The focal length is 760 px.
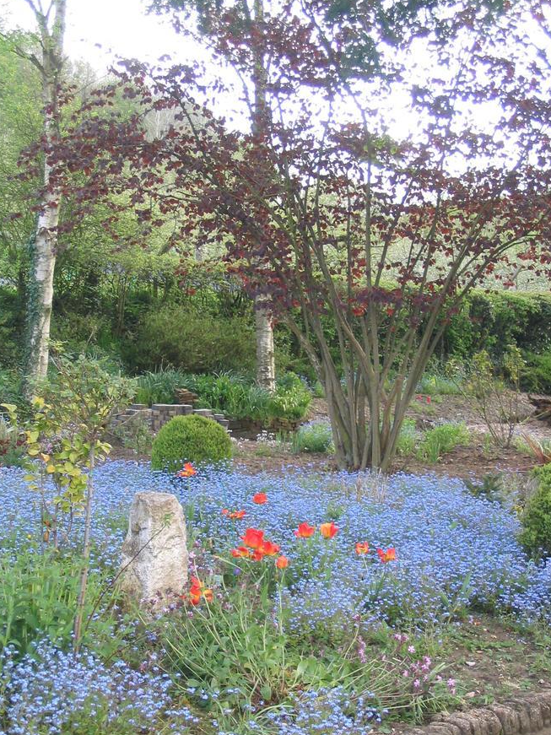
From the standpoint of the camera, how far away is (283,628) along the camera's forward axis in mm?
3234

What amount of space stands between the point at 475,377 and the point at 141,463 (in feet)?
15.3

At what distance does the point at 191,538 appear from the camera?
414 centimetres

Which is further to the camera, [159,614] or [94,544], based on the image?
[94,544]

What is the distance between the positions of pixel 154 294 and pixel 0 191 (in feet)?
9.78

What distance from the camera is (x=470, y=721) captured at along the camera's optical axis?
8.96ft

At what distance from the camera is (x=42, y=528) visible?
3446 millimetres

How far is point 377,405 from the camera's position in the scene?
6891 mm

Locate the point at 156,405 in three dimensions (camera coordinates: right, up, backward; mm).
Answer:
(-1488, -475, -9498)

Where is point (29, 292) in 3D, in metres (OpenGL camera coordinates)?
(-3.30, 1.01, -10.17)

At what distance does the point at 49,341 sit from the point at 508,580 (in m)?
2.61

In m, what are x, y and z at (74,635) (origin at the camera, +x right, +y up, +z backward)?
(-0.70, -0.93, -2.64)

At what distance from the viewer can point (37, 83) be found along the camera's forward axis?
46.4ft

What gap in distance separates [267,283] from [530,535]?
328cm

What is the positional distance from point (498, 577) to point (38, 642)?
2416 millimetres

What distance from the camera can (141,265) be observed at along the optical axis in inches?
500

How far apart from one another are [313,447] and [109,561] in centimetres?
534

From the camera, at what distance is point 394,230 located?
272 inches

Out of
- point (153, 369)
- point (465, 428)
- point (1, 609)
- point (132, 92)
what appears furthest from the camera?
point (153, 369)

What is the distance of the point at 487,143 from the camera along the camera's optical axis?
6.63 m

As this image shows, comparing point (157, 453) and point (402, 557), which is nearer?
point (402, 557)

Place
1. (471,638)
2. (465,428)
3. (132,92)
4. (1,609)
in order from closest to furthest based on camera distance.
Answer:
(1,609), (471,638), (132,92), (465,428)

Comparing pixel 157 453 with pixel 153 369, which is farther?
pixel 153 369
